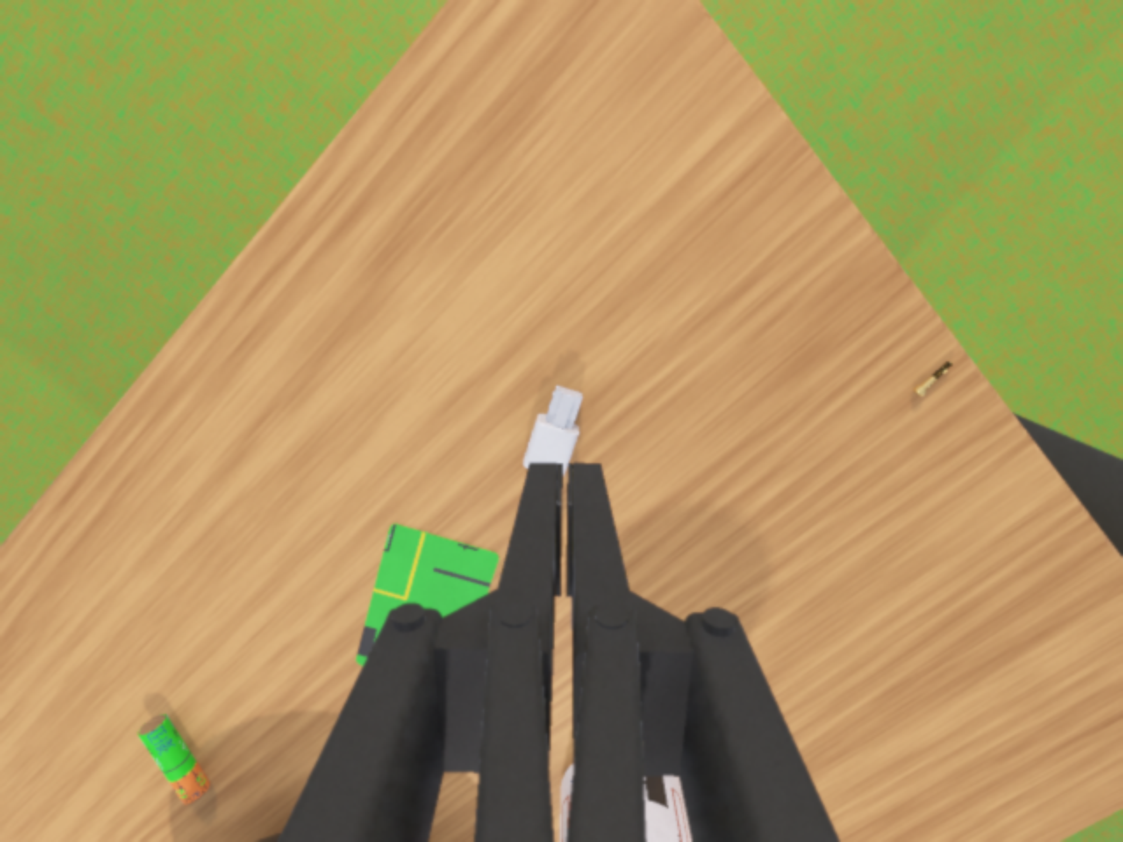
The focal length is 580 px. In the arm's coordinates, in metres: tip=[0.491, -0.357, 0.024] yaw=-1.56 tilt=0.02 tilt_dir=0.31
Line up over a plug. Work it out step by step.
Plug: pixel (555, 430)
Spot straight below the gripper: (567, 384)
Error right in the picture ≈ -0.005 m
Error up in the picture ≈ -0.016 m
Picture right, in the arm's axes = (cos(yaw), sin(yaw)) = (cos(-1.56), sin(-1.56)) = (0.011, -1.000)
Picture up, in the arm's axes = (-sin(yaw), cos(yaw)) = (1.000, 0.011)
Move = error right × picture right + error up × picture up = -0.005 × (0.011, -1.000) + (-0.016) × (1.000, 0.011) = (-0.016, 0.005) m
Goal = tip + move = (0.491, -0.357) + (-0.016, 0.005) = (0.475, -0.352) m
Distance to move = √((-0.016)² + 0.005²) = 0.017 m
Lined up already (within 0.02 m)? 0.017 < 0.02, so yes
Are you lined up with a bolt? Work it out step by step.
Bolt: pixel (932, 379)
Spot straight below the gripper: (567, 384)
Error right in the picture ≈ 0.153 m
Error up in the picture ≈ 0.005 m
Picture right, in the arm's axes = (cos(yaw), sin(yaw)) = (cos(-1.56), sin(-1.56)) = (0.011, -1.000)
Picture up, in the arm's axes = (-sin(yaw), cos(yaw)) = (1.000, 0.011)
Move = error right × picture right + error up × picture up = 0.153 × (0.011, -1.000) + 0.005 × (1.000, 0.011) = (0.007, -0.153) m
Goal = tip + move = (0.491, -0.357) + (0.007, -0.153) = (0.498, -0.510) m
Distance to move = √(0.007² + (-0.153)²) = 0.153 m
Lined up (within 0.02 m)? 0.153 ≥ 0.02, so no
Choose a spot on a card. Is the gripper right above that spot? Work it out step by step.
Card: pixel (425, 577)
Spot straight below the gripper: (567, 384)
Error right in the picture ≈ -0.068 m
Error up in the picture ≈ -0.098 m
Picture right, in the arm's axes = (cos(yaw), sin(yaw)) = (cos(-1.56), sin(-1.56)) = (0.011, -1.000)
Picture up, in the arm's axes = (-sin(yaw), cos(yaw)) = (1.000, 0.011)
Move = error right × picture right + error up × picture up = -0.068 × (0.011, -1.000) + (-0.098) × (1.000, 0.011) = (-0.099, 0.067) m
Goal = tip + move = (0.491, -0.357) + (-0.099, 0.067) = (0.392, -0.290) m
Distance to move = √((-0.099)² + 0.067²) = 0.120 m
Lined up (within 0.02 m)? 0.120 ≥ 0.02, so no
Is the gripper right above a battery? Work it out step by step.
Battery: pixel (174, 758)
Spot straight below the gripper: (567, 384)
Error right in the picture ≈ -0.206 m
Error up in the picture ≈ -0.205 m
Picture right, in the arm's axes = (cos(yaw), sin(yaw)) = (cos(-1.56), sin(-1.56)) = (0.011, -1.000)
Picture up, in the arm's axes = (-sin(yaw), cos(yaw)) = (1.000, 0.011)
Move = error right × picture right + error up × picture up = -0.206 × (0.011, -1.000) + (-0.205) × (1.000, 0.011) = (-0.207, 0.204) m
Goal = tip + move = (0.491, -0.357) + (-0.207, 0.204) = (0.284, -0.153) m
Distance to move = √((-0.207)² + 0.204²) = 0.291 m
Lined up (within 0.02 m)? 0.291 ≥ 0.02, so no
